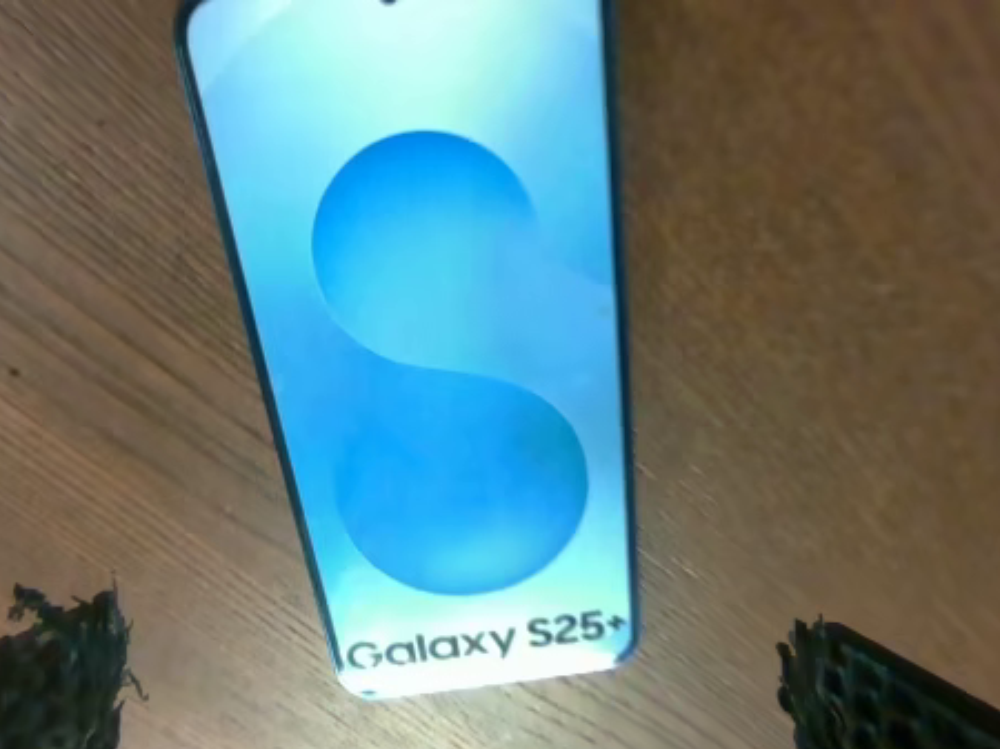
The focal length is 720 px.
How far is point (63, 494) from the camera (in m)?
0.162
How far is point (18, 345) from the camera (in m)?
0.148
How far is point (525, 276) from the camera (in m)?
0.142
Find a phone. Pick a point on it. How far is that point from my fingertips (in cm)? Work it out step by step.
Where the fingertips would meet: at (463, 656), depth ≈ 9.5 cm
Phone: at (403, 118), depth ≈ 13.0 cm
Forward = object depth - fingertip depth = 13.0 - 9.5 = 3.5 cm
Right of the fingertips ≈ -1.1 cm
Down from the fingertips ≈ -8.5 cm
Total distance = sqrt(forward^2 + right^2 + down^2) = sqrt(3.5^2 + (-1.1)^2 + (-8.5)^2) = 9.3 cm
